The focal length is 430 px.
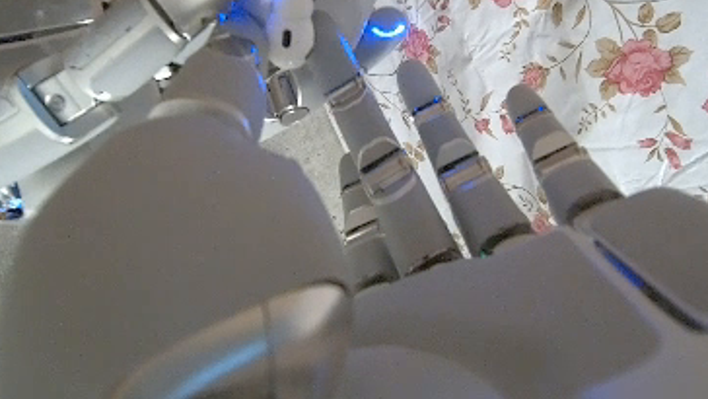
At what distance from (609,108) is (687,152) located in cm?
8.3

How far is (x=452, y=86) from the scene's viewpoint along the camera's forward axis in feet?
2.017

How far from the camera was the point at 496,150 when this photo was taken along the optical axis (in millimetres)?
600

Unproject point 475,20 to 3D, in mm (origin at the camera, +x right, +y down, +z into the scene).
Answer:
(160, -216, 538)

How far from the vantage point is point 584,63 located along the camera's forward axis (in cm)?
45.5

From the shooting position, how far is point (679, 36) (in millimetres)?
381

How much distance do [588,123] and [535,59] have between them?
0.094 metres

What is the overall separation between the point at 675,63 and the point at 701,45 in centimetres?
2.4

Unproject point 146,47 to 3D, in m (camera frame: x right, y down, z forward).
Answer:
(-0.075, -0.051, 0.158)

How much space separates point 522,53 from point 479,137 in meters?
0.134

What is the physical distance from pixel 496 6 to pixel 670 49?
19.4 centimetres

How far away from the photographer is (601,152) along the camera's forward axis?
0.480 metres

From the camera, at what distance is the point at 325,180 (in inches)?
36.64

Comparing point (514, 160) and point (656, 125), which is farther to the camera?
point (514, 160)

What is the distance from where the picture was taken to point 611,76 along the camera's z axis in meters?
0.439

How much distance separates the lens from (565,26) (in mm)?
458

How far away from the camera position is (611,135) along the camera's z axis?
46.3 centimetres

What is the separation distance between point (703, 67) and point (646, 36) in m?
0.056

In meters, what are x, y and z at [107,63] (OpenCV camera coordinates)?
(-0.089, -0.046, 0.160)
